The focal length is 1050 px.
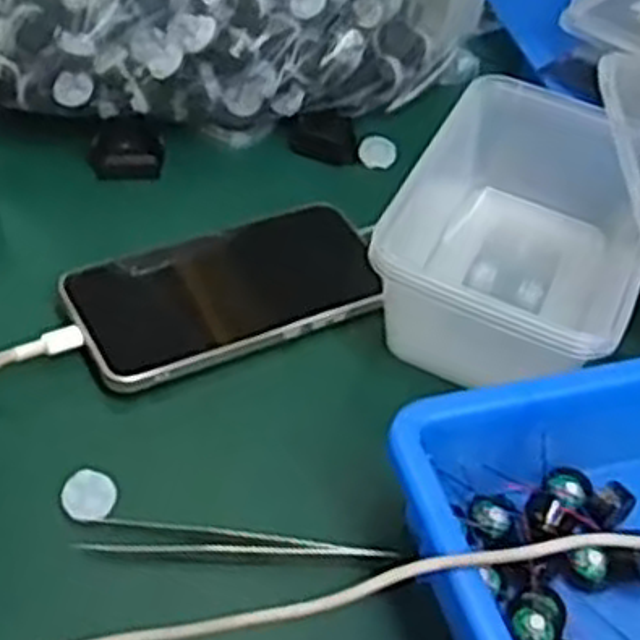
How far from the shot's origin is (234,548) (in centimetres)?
42.9

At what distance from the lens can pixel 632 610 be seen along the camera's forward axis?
0.42 metres

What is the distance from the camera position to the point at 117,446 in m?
0.46

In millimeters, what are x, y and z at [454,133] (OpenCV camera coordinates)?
(68, -95, 531)

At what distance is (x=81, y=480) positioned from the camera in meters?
0.43

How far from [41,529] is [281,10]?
12.30 inches

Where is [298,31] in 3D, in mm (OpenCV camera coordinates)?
(-12, -163, 582)

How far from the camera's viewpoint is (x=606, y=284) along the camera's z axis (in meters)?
0.54

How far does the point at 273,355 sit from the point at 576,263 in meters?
0.17

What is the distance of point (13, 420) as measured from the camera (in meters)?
0.46

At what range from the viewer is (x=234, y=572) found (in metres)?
0.43

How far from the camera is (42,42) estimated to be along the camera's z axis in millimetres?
562

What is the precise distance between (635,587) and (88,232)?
32.9cm

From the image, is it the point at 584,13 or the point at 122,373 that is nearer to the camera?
the point at 122,373

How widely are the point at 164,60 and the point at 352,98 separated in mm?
120

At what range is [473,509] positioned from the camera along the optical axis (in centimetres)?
44.0

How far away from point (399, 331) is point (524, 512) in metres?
0.11

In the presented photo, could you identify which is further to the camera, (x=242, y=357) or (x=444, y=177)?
(x=444, y=177)

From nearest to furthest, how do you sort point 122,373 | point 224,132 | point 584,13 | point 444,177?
1. point 122,373
2. point 444,177
3. point 224,132
4. point 584,13

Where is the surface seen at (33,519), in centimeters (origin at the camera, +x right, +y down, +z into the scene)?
(-12.0, 8.3, 44.1)

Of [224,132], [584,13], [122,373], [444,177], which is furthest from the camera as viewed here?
[584,13]

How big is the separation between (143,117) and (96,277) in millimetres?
123
